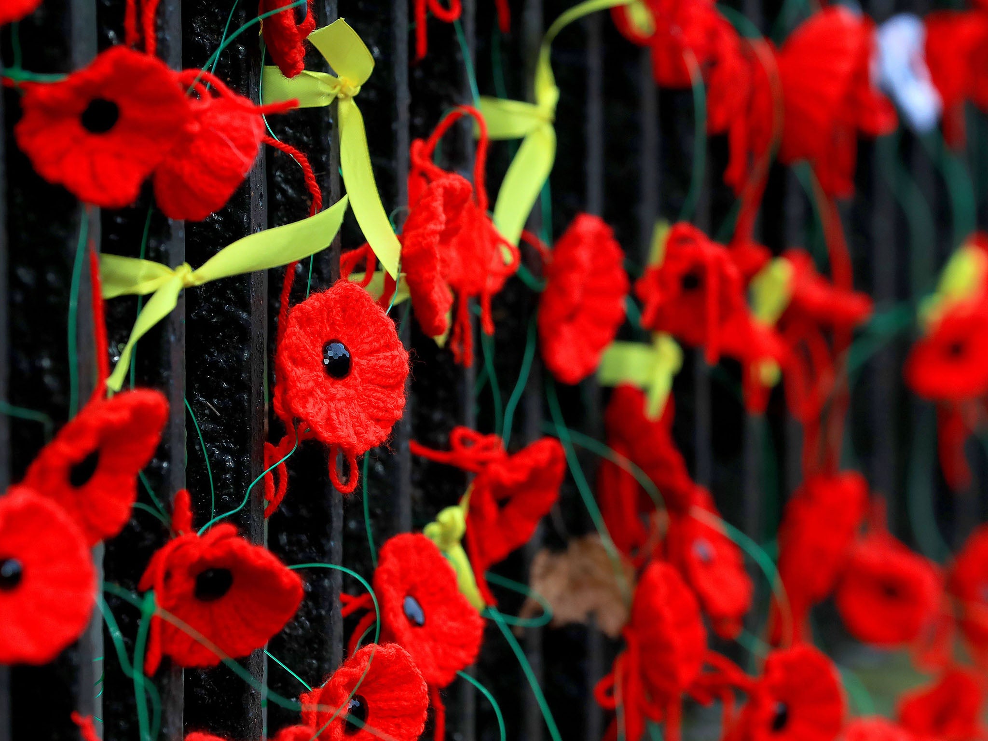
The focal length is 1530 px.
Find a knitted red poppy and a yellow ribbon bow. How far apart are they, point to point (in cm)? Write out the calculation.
Knitted red poppy: at (467, 242), depth: about 78.2 cm
Yellow ribbon bow: at (350, 127), depth: about 73.6 cm
Offset across the image: about 7.6 cm
Depth offset = 78.2 - 73.6 = 4.6 cm
Total distance = sqrt(offset across the image^2 + depth offset^2) = sqrt(7.6^2 + 4.6^2) = 8.9 cm
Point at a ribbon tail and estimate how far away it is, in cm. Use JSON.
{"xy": [365, 189], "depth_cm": 73.6}
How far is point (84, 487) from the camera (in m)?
0.645
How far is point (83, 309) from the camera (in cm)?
65.1
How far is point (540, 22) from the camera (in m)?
0.873
